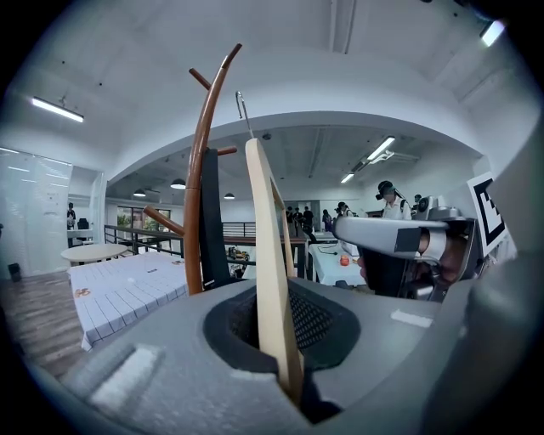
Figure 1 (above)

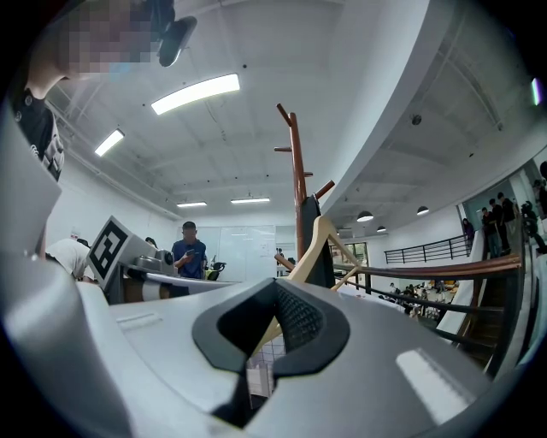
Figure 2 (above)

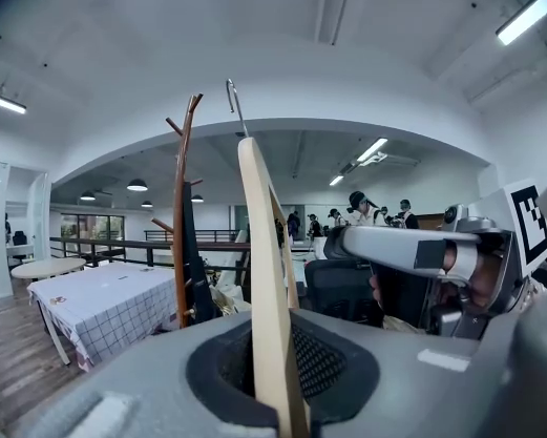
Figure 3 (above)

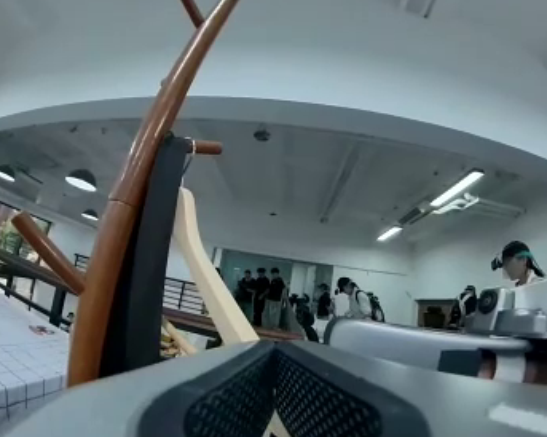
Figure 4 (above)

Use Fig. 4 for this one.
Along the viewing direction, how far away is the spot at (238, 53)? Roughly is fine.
That's 56in.

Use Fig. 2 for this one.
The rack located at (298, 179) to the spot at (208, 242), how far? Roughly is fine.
Just about 206in.

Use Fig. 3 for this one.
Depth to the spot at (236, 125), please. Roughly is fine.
It's 56in away.

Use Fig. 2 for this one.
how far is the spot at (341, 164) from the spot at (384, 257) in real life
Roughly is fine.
Around 263in.

